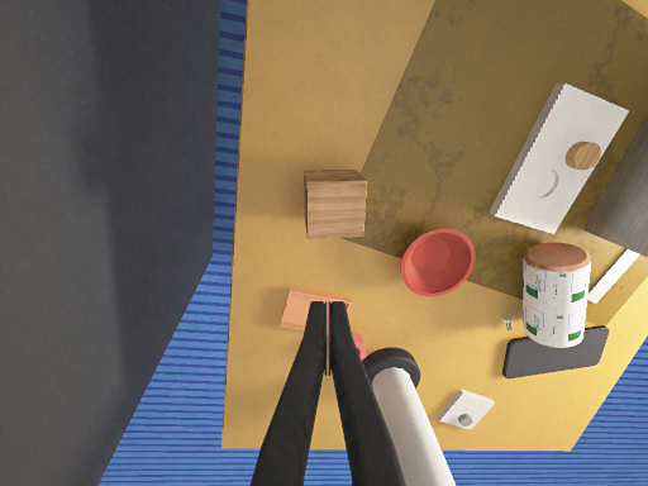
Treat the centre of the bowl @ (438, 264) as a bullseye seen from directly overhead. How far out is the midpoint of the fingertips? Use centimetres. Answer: 17.6
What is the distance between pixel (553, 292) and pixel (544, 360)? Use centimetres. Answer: 18.0
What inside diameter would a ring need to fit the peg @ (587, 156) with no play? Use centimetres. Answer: 2.9
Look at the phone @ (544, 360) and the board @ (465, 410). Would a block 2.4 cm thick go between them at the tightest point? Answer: yes
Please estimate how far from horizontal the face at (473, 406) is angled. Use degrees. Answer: 0
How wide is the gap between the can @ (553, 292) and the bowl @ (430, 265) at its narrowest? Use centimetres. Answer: 6.7
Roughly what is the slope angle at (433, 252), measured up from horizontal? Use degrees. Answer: 0
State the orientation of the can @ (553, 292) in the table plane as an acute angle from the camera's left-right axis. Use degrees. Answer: 75
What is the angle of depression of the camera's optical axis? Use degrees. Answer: 66
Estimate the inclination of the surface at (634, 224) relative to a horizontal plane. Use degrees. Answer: 90
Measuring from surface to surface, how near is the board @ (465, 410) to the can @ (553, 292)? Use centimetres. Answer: 14.0
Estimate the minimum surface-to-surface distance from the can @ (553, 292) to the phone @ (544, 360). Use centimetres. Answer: 3.0
